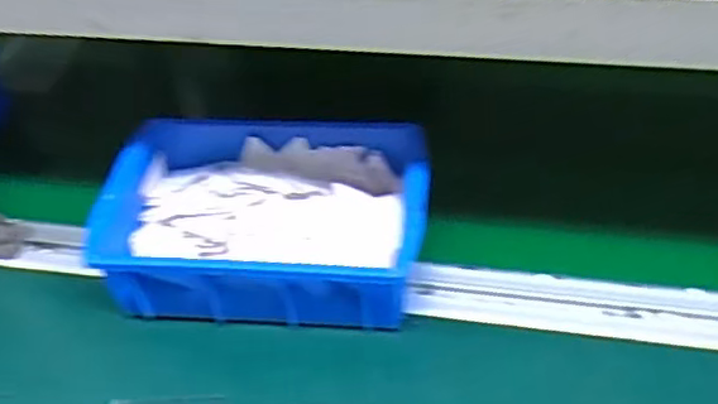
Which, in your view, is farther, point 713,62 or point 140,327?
point 713,62

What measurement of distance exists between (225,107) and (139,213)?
0.443 m

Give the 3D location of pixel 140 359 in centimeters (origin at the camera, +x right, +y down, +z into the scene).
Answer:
(-13.9, 10.0, 48.2)

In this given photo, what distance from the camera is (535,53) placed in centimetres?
87.4

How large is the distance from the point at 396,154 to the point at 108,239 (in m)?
0.197

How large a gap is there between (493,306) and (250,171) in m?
0.189

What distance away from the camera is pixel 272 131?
1.716ft

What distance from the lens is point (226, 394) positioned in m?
0.450

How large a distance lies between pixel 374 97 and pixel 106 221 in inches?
25.72

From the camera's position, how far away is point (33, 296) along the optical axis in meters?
0.534

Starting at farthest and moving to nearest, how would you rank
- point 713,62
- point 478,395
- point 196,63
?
point 196,63, point 713,62, point 478,395

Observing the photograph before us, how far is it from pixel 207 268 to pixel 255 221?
4.7 cm

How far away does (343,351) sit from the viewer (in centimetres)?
46.6

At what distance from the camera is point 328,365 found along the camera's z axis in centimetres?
46.0

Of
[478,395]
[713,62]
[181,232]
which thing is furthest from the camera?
[713,62]

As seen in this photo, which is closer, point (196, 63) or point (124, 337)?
point (124, 337)

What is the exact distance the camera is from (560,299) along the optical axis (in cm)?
48.8

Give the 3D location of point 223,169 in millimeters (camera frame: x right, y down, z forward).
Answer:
(-95, -23, 528)

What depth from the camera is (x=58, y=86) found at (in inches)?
26.98

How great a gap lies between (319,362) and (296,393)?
0.079 feet

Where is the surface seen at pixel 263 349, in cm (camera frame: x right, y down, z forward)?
(-6.0, 9.3, 47.5)

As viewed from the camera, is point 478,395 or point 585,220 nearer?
point 478,395

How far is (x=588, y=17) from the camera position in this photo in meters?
0.830
